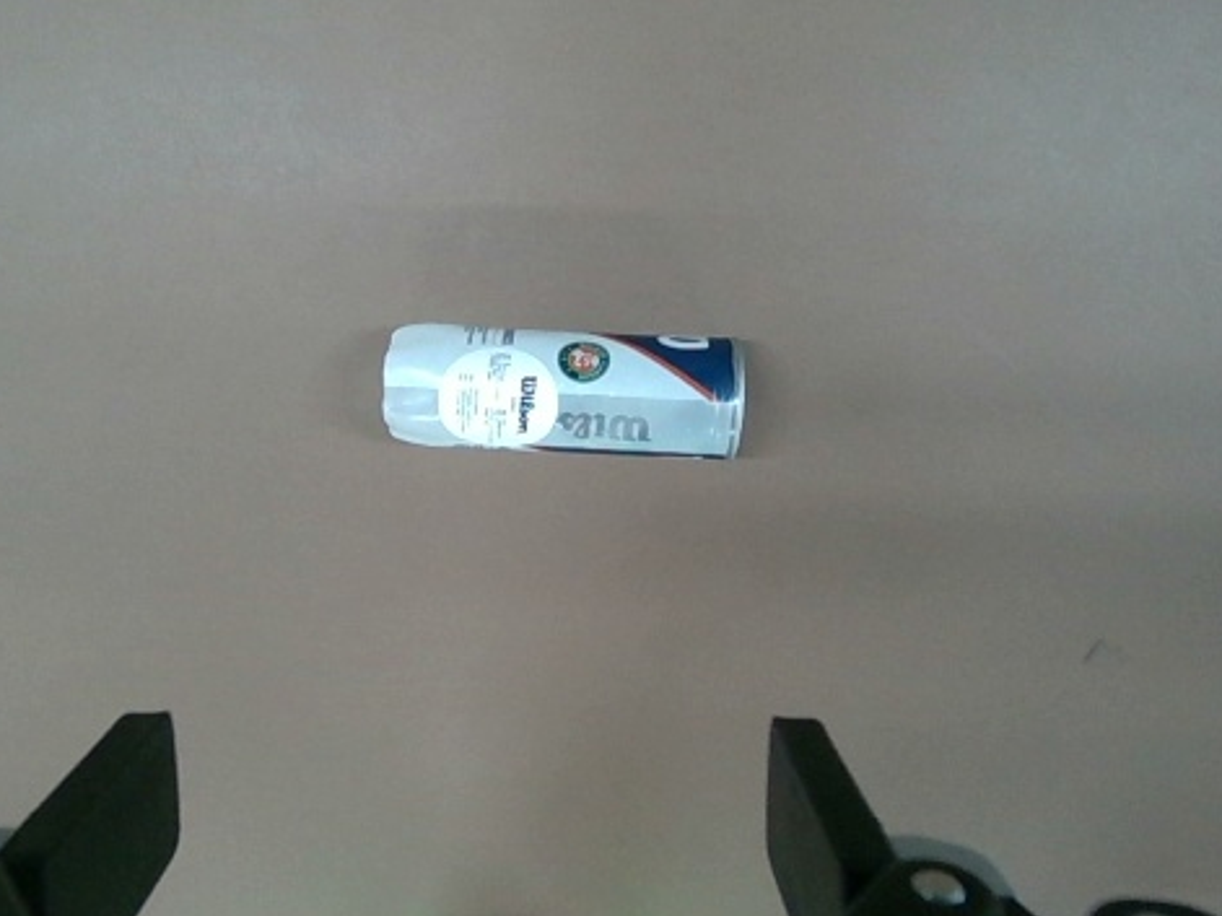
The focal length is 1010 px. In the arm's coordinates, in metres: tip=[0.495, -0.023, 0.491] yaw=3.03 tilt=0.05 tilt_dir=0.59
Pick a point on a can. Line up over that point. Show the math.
Can: at (512, 387)
Going straight down, the gripper lands at: (545, 418)
Gap right in the picture ≈ -0.018 m
Gap up in the picture ≈ 0.018 m
Picture right, in the arm's axes = (cos(yaw), sin(yaw)) = (cos(3.03), sin(3.03)) = (-0.994, 0.111)
Picture up, in the arm's axes = (-sin(yaw), cos(yaw)) = (-0.111, -0.994)
Move = gap right × picture right + gap up × picture up = -0.018 × (-0.994, 0.111) + 0.018 × (-0.111, -0.994) = (0.016, -0.020) m
New position = tip + move = (0.495, -0.023) + (0.016, -0.020) = (0.511, -0.043) m
Length of the move = √(0.016² + (-0.020)²) = 0.026 m
Lined up to begin with (within 0.02 m)? 0.026 ≥ 0.02, so no
